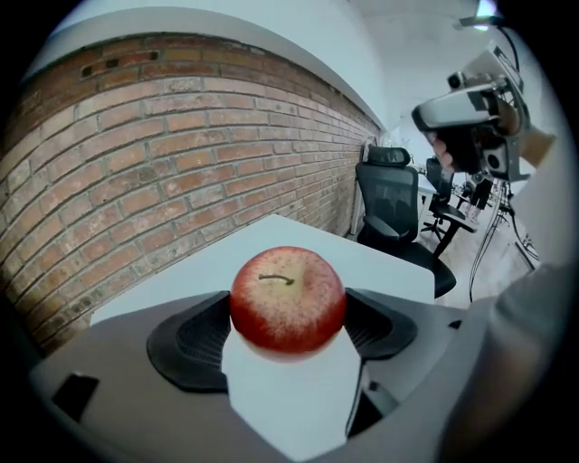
Between the apple seen at (288, 298) and the spot at pixel (390, 160), the distance is 1158 mm.
Between the spot at pixel (291, 128) and the apple seen at (288, 298), the one that comes first in depth is the apple seen at (288, 298).
From where the picture was taken, the spot at pixel (368, 296) is about 62 mm away.
Of the spot at pixel (390, 160) and the spot at pixel (250, 165), the lower depth value goes to the spot at pixel (250, 165).
The 3D distance between the spot at pixel (298, 282) and the spot at pixel (368, 296) comes to 39 mm.
The distance of the spot at pixel (174, 203) from the spot at pixel (199, 237) is about 130 mm.
